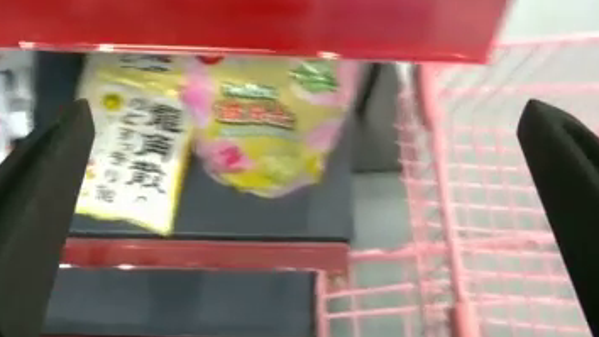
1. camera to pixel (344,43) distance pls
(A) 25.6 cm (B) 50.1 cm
A
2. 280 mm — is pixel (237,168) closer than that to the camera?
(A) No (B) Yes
A
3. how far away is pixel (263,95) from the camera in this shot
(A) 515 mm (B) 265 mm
A
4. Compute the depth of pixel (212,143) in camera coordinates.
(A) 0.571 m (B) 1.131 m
A
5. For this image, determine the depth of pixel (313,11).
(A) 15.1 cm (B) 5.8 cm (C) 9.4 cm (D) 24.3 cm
D
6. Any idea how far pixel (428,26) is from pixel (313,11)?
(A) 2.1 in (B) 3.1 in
A
